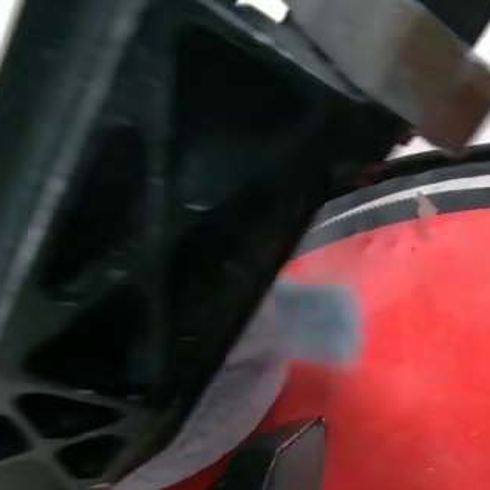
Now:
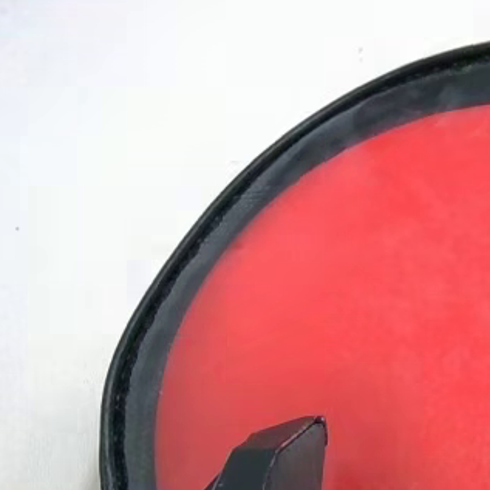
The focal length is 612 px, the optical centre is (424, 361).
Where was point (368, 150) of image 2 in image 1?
hidden
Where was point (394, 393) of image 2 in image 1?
out of view
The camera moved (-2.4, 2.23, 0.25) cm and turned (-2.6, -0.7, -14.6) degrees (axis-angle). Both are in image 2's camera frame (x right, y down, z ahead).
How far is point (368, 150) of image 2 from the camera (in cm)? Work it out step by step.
In image 1: hidden, so can't triangulate
Depth by eye ≈ 15.0 cm
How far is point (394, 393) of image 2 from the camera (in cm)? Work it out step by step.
In image 1: out of view, so can't triangulate
Depth by eye ≈ 11.9 cm
